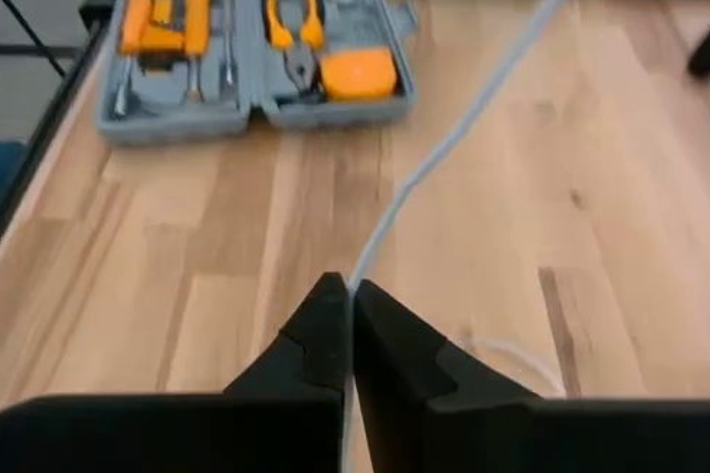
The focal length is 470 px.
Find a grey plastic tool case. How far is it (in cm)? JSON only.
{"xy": [375, 26], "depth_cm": 41.3}
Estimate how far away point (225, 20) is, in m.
0.423
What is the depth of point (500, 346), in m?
0.267
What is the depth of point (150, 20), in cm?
42.4
